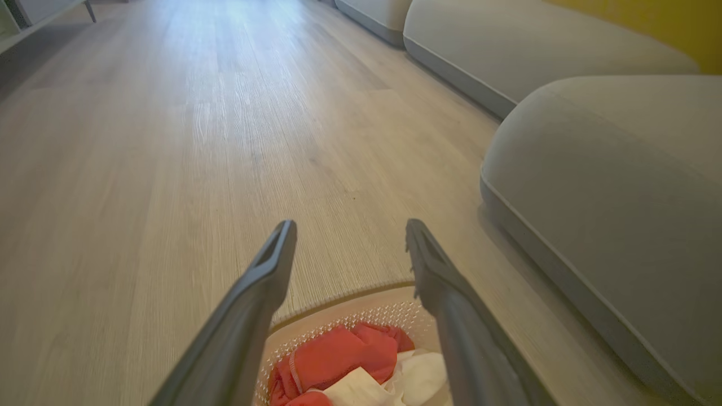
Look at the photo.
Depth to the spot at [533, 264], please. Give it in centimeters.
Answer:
61.4 cm or so.
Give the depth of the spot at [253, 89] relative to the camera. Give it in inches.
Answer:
The camera is 45.7 in from the spot at [253, 89].
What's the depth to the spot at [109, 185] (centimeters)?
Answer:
I'd say 70.1 cm.
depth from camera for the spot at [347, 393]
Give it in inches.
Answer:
Close to 13.1 in.
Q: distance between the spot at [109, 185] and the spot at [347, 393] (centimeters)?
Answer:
That's roughly 78.2 cm.
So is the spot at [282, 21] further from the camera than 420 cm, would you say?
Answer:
no
